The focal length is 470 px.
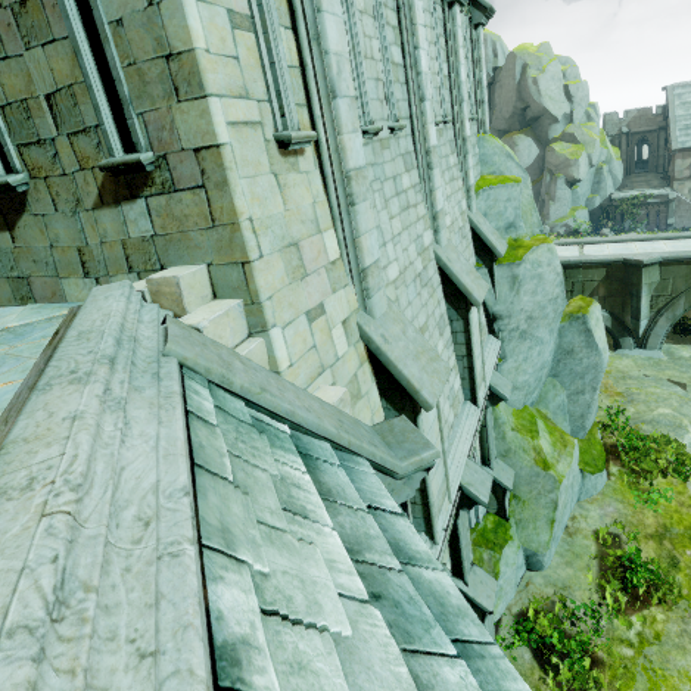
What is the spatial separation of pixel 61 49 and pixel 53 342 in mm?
2490

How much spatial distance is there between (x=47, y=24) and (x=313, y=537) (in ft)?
14.4

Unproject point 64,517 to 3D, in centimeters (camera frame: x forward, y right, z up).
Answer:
(138, -74, -45)

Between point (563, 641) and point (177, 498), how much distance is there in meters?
11.2

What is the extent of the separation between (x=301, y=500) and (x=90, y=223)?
3.51 metres

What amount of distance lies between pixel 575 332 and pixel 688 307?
38.9ft

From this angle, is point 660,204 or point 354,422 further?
point 660,204

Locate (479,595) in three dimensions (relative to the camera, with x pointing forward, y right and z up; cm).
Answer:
(887, 251, -458)

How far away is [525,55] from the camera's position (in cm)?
4552

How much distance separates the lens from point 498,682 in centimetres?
213

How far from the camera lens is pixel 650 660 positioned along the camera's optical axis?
32.7ft

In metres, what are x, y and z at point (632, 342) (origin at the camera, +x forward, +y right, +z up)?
(22.02, 14.18, 0.17)

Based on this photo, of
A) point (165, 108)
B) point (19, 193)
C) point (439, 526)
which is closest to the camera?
point (165, 108)

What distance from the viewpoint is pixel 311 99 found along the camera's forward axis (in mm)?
4624

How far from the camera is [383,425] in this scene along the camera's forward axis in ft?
15.1

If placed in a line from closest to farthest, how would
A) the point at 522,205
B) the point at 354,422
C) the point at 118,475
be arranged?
the point at 118,475 < the point at 354,422 < the point at 522,205

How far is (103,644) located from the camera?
119 centimetres

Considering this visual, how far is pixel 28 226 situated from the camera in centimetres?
495

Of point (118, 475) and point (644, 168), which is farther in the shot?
point (644, 168)

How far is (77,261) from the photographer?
15.9 ft

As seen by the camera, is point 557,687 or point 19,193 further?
point 557,687

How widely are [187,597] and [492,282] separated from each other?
11.0m

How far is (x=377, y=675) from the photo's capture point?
1735mm
